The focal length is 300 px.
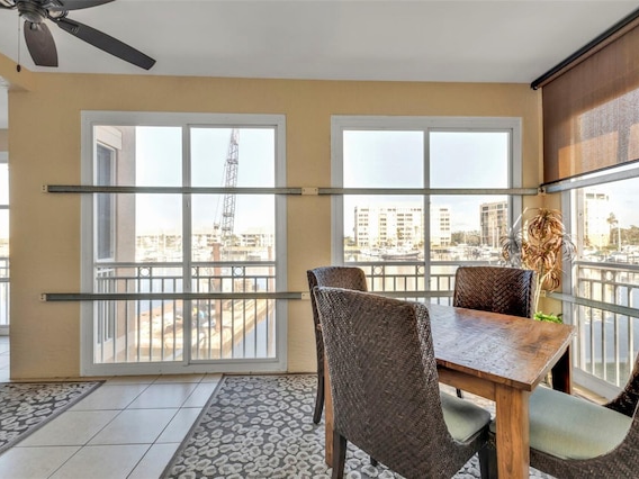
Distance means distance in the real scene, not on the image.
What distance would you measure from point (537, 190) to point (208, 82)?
3304mm

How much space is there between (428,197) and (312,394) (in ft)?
6.81

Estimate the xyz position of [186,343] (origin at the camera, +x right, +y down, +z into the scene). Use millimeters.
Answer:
(-1262, 986, 2870)

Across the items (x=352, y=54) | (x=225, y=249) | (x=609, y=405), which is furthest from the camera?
(x=225, y=249)

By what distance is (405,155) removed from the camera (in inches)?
117

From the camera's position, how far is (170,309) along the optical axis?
9.70 feet

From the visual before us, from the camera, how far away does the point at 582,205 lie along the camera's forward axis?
2708mm

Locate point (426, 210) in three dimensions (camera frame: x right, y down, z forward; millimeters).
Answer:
(1050, -279, 2971)

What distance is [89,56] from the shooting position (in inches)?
99.8

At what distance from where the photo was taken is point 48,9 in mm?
1567

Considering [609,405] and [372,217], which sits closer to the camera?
[609,405]

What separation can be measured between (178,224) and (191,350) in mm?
1204

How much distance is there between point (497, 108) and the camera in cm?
297

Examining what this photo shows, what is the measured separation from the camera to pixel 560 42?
2.34m

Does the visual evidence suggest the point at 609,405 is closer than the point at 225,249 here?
Yes

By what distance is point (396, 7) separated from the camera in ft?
6.50

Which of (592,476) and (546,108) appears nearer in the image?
(592,476)

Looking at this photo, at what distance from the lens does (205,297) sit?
2.83 meters

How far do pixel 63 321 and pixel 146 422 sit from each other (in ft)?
4.64

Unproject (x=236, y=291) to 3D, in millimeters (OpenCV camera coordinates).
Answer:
(-802, 509, 2941)

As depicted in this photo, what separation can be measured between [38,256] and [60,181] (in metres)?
0.71

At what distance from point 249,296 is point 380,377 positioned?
1.95 metres

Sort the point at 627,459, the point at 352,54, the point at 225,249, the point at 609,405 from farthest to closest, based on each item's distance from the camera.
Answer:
the point at 225,249
the point at 352,54
the point at 609,405
the point at 627,459
